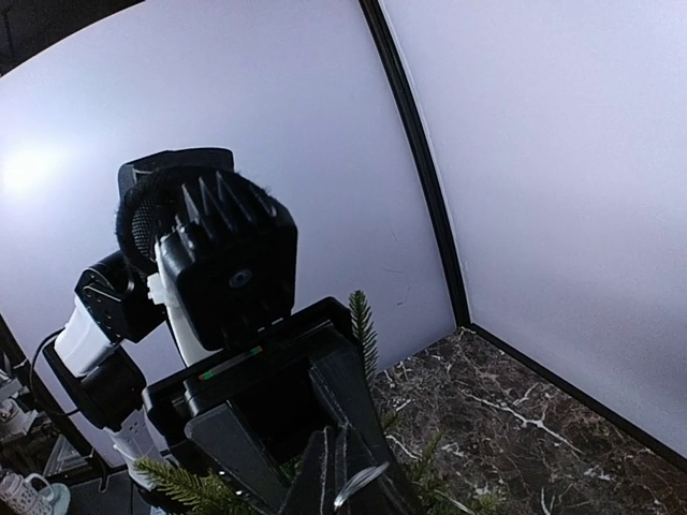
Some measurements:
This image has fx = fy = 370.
Between point (560, 399) and point (338, 425), how far is it in millimetres?
Answer:
614 mm
depth of point (338, 425)
Measure in millimetres.
Answer:
125 mm
Measure the straight-line distance from point (239, 159) to point (488, 353). Measure in millimetres.
Answer:
656 mm
Can you estimate how far point (145, 385) is from point (626, 157) in millimetres?
Answer:
673 mm
In this image, is point (626, 157) over 700 mm away from the camera? True or false?
Answer:
False
Which of point (73, 250) or point (488, 353) is the shorter distance from the camera?
Answer:
Point (73, 250)
What depth does the camera see point (145, 385) at in millimetres?
Answer:
422 mm
Please tell me the depth of point (560, 399) as seen from the camera. Measure in millimetres.
Answer:
542 mm
